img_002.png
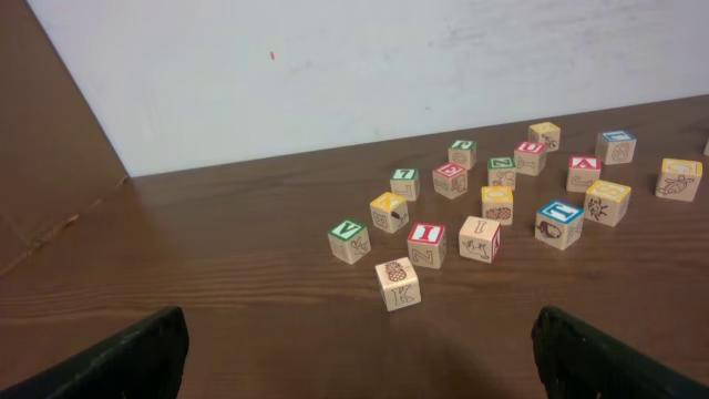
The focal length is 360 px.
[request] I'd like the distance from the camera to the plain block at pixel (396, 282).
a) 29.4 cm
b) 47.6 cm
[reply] a
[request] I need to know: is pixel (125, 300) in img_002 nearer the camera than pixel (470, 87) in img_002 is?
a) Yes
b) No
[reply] a
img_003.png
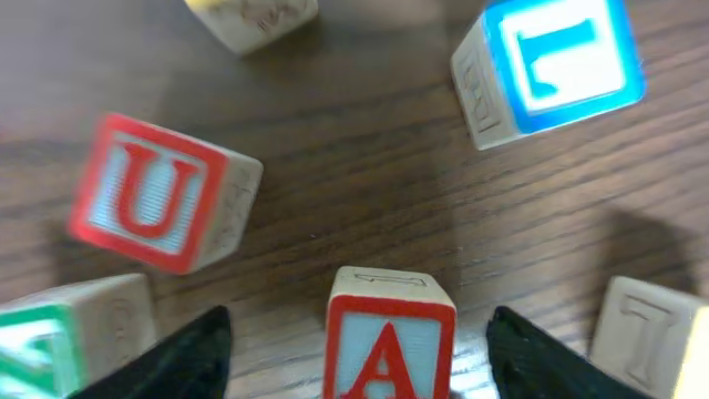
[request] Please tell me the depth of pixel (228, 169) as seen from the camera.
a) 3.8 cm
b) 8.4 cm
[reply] b
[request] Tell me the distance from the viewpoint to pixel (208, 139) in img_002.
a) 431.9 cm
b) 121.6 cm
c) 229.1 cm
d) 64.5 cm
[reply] d
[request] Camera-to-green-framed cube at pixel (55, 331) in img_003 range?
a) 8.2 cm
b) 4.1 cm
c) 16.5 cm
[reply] a
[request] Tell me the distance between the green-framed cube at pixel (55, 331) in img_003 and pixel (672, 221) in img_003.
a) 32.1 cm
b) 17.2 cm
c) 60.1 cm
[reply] b
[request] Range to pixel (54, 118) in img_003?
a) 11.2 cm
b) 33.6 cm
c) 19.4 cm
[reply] a
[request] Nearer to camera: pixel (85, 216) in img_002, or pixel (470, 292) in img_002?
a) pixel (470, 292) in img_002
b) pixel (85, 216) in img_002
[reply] a
